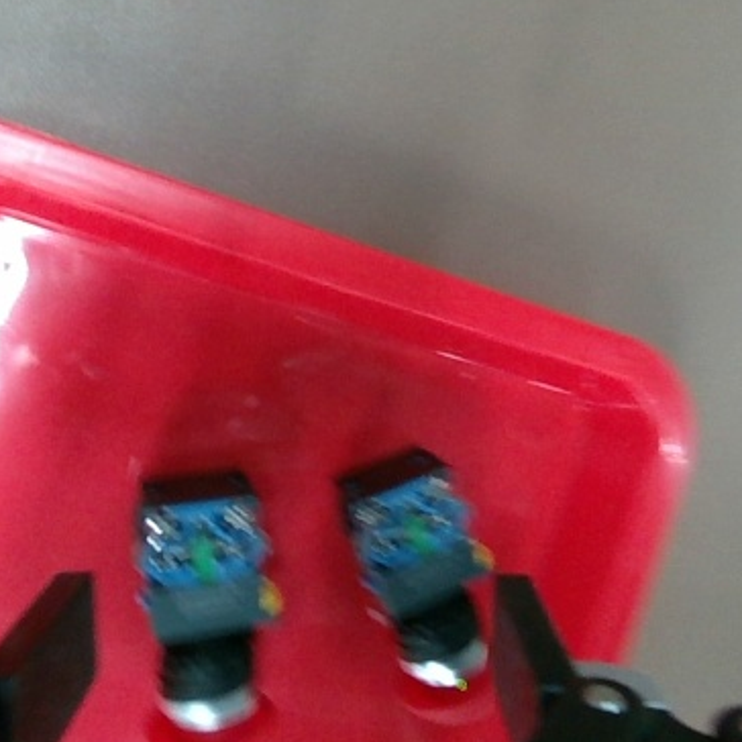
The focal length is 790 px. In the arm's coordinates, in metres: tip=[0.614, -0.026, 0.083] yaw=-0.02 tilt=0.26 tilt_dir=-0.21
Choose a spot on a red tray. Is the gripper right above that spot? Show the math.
Red tray: pixel (33, 325)
Going straight down, the gripper lands at: (251, 490)
Error right in the picture ≈ -0.058 m
Error up in the picture ≈ 0.049 m
Picture right, in the arm's axes = (cos(yaw), sin(yaw)) = (cos(-0.02), sin(-0.02)) = (1.000, -0.020)
Picture up, in the arm's axes = (-sin(yaw), cos(yaw)) = (0.020, 1.000)
Move = error right × picture right + error up × picture up = -0.058 × (1.000, -0.020) + 0.049 × (0.020, 1.000) = (-0.057, 0.050) m
Goal = tip + move = (0.614, -0.026) + (-0.057, 0.050) = (0.557, 0.024) m
Distance to move = √((-0.057)² + 0.050²) = 0.076 m
Lined up (within 0.02 m)? 0.076 ≥ 0.02, so no
